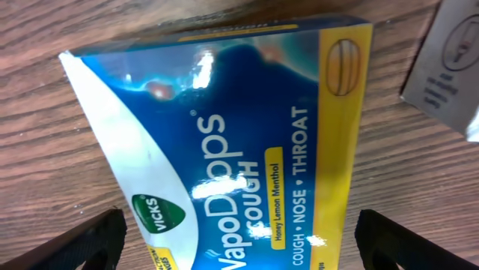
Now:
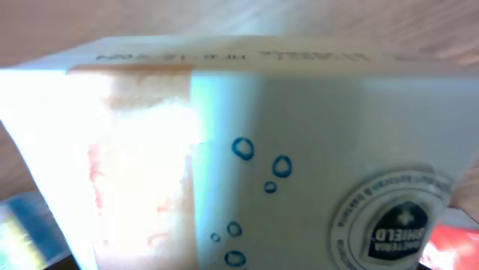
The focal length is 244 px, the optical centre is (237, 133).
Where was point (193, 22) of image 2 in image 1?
out of view
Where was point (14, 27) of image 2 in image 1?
out of view
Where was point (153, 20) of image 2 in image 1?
out of view
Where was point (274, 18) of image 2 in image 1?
out of view
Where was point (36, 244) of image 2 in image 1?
out of view
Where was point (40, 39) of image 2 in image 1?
out of view
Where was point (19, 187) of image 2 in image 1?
out of view
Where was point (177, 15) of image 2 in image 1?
out of view
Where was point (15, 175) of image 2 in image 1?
out of view
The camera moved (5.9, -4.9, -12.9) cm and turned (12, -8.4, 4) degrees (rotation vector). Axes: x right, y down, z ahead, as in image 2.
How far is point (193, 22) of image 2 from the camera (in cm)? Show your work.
In image 1: out of view, so can't triangulate
Estimated depth: about 18.1 cm
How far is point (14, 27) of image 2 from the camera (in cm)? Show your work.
In image 1: out of view, so can't triangulate
Estimated depth: about 20.3 cm
